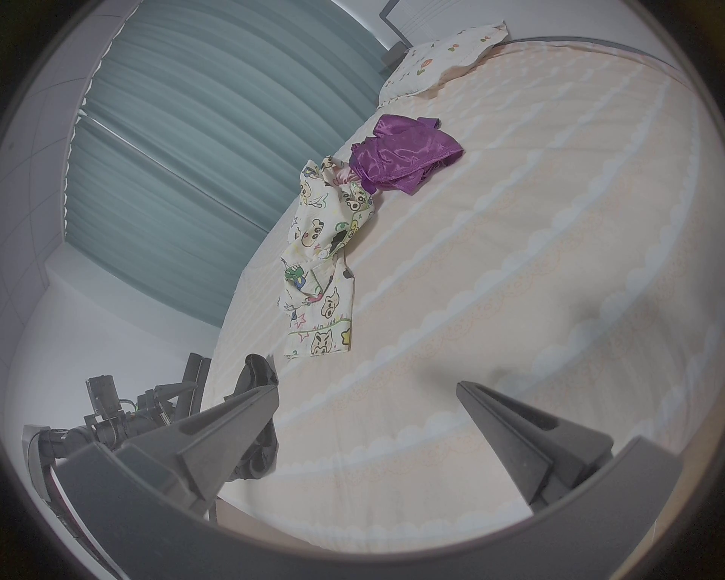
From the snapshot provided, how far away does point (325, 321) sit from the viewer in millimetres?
282

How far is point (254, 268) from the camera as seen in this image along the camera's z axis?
1029 millimetres

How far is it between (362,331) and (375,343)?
2.7 centimetres

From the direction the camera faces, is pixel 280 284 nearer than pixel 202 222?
Yes

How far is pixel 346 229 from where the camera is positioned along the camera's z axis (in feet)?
0.971

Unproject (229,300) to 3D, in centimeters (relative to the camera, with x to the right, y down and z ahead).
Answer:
(-153.2, 10.8, 199.3)

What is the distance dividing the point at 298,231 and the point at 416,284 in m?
0.296

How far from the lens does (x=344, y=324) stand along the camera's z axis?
0.768 ft

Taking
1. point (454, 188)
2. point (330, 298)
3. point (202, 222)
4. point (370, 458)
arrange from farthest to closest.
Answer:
point (202, 222) → point (330, 298) → point (454, 188) → point (370, 458)

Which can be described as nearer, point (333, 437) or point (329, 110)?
point (333, 437)

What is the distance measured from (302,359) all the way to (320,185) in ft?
1.004

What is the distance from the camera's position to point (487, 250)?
0.154 m

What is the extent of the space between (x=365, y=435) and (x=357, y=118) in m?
1.682

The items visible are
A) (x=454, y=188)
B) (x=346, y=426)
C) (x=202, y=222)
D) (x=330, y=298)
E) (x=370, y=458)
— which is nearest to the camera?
(x=370, y=458)

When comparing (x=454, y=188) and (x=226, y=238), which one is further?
(x=226, y=238)

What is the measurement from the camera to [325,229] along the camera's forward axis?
0.978 feet

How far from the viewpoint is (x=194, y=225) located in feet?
4.462

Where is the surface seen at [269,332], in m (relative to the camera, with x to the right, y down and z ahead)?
(-0.215, 0.097, 0.426)

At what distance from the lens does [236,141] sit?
1042 mm

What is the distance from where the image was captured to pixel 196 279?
5.610 ft

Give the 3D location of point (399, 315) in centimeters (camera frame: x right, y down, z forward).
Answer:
(3.8, 2.5, 19.5)

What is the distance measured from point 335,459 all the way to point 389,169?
0.379 m

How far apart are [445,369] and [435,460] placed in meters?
0.068
